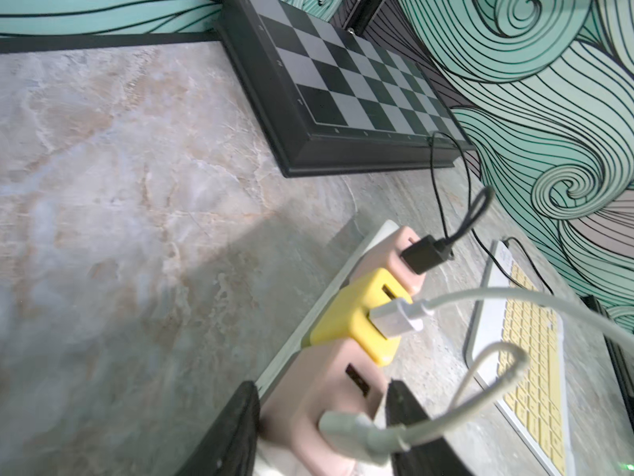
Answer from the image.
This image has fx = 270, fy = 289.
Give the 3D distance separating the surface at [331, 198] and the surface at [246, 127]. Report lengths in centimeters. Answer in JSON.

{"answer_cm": 9.3}

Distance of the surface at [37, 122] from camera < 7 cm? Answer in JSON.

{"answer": false}

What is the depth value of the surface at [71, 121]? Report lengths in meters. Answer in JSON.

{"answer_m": 0.154}

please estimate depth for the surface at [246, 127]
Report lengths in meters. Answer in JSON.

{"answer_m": 0.228}

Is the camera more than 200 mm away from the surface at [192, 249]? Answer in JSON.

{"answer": false}

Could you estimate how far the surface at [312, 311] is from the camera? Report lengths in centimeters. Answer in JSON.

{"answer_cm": 18.0}

